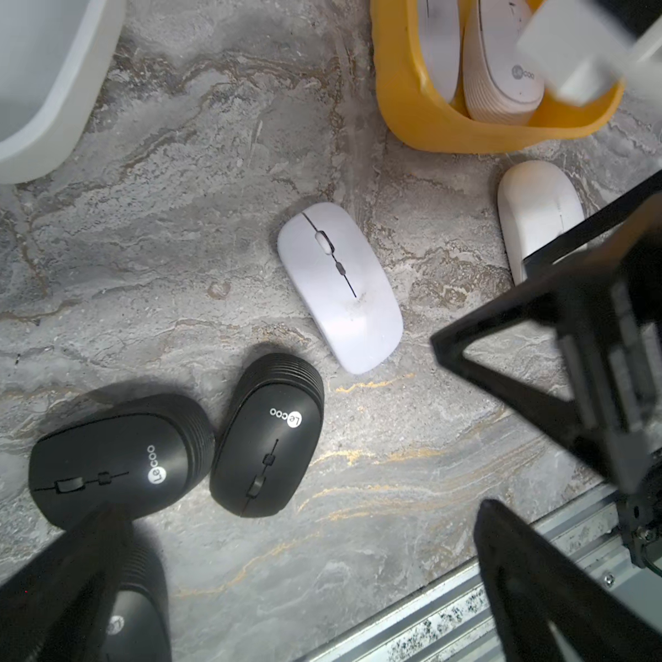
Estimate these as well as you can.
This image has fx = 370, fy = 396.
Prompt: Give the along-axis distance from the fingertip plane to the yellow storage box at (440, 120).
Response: 18.1 centimetres

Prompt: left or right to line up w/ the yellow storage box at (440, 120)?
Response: right

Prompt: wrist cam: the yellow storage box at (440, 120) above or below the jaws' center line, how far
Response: up: 8.6 centimetres

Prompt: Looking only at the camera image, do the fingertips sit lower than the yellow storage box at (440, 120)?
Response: yes

